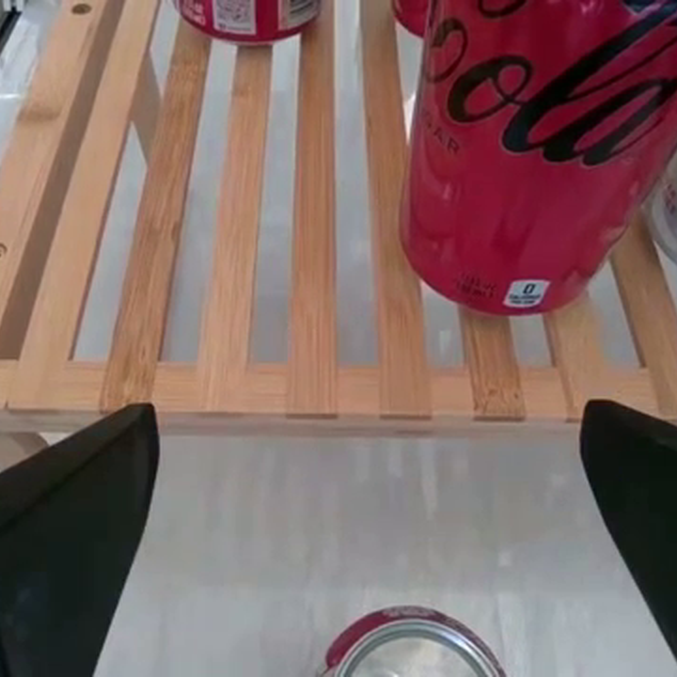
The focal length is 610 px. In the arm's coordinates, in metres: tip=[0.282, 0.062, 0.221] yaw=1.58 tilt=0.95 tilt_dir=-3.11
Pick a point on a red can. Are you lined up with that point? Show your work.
Red can: pixel (412, 647)
Where the gripper would land if it went straight down: (350, 632)
Offset right in the image ≈ 0.017 m
Offset up in the image ≈ -0.020 m
Image right, in the arm's axes = (cos(yaw), sin(yaw)) = (cos(1.58), sin(1.58)) = (-0.009, 1.000)
Image up, in the arm's axes = (-sin(yaw), cos(yaw)) = (-1.000, -0.009)
Move = offset right * image right + offset up * image up = 0.017 * (-0.009, 1.000) + (-0.020) * (-1.000, -0.009) = (0.020, 0.017) m
New position = tip + move = (0.282, 0.062) + (0.020, 0.017) = (0.302, 0.079) m
Distance to move = sqrt(0.020^2 + 0.017^2) = 0.026 m
Lined up (within 0.02 m)? 0.026 >= 0.02, so no
